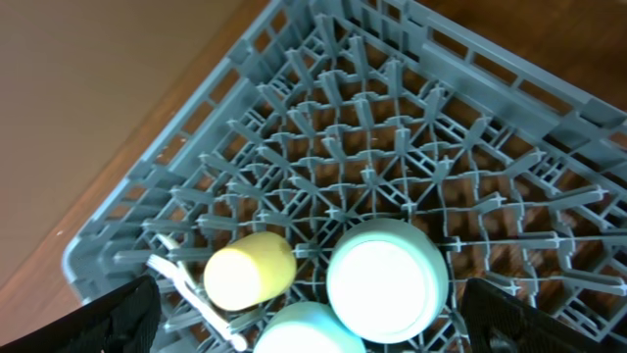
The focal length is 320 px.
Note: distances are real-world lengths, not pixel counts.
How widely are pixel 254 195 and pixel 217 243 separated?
0.089 m

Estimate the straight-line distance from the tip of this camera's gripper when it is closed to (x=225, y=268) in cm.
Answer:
21.9

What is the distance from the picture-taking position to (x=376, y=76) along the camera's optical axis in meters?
0.418

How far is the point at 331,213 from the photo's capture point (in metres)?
0.347

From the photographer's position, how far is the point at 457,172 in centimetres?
36.7

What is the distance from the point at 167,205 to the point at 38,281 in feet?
0.910

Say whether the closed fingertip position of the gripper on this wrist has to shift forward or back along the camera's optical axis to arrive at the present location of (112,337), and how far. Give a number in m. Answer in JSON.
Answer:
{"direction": "back", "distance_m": 0.021}

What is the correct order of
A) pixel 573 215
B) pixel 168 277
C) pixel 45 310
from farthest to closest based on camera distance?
pixel 45 310, pixel 168 277, pixel 573 215

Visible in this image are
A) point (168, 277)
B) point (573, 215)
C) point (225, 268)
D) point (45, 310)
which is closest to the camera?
point (225, 268)

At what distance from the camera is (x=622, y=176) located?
31.4 centimetres

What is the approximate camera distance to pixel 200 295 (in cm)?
38.0

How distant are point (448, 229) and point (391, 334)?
14.6 centimetres

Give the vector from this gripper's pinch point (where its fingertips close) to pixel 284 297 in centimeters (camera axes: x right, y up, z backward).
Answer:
(-3.1, -11.3, -29.1)

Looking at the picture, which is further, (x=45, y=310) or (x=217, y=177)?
(x=45, y=310)

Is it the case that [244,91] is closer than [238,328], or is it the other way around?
[238,328]

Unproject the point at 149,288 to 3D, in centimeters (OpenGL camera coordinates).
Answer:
(-4.6, -3.2, -8.9)

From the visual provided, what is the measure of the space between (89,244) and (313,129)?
319 millimetres

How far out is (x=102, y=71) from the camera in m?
0.420

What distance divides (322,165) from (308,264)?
125 mm

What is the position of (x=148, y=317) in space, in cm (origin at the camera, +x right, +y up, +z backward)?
(-4.6, -4.0, -8.9)

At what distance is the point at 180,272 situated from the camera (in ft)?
1.262

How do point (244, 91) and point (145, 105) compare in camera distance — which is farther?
point (145, 105)

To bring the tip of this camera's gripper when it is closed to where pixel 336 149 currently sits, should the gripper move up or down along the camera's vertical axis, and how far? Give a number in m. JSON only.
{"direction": "up", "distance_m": 0.065}

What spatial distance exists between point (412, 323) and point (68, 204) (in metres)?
0.552

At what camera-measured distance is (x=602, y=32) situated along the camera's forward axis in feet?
1.191

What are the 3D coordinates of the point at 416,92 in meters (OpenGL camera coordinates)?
(0.136, 0.106, -0.405)

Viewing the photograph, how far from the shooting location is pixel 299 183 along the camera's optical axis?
346mm
